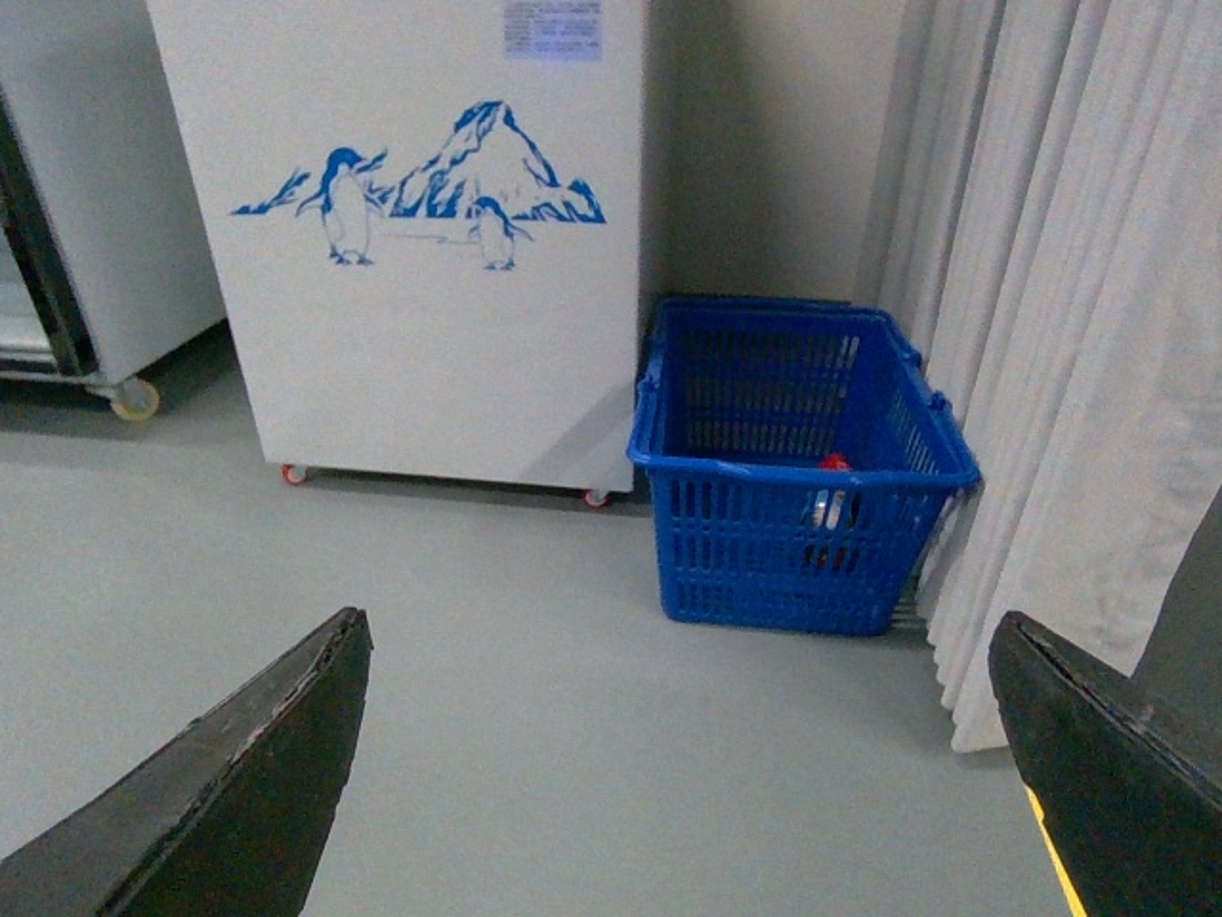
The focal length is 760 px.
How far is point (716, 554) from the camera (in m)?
0.824
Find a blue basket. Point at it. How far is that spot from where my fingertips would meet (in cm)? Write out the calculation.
Where the fingertips would meet: pixel (671, 638), depth ≈ 10.0 cm
Blue basket: pixel (728, 553), depth ≈ 82.0 cm
Ahead = object depth − fingertip depth = 82.0 − 10.0 = 72.0 cm
Right of the fingertips ≈ 11.8 cm
Down from the fingertips ≈ 6.9 cm
Distance = √(ahead² + right² + down²) = √(72.0² + 11.8² + 6.9²) = 73.3 cm
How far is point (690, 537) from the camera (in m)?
0.816
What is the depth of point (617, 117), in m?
0.747
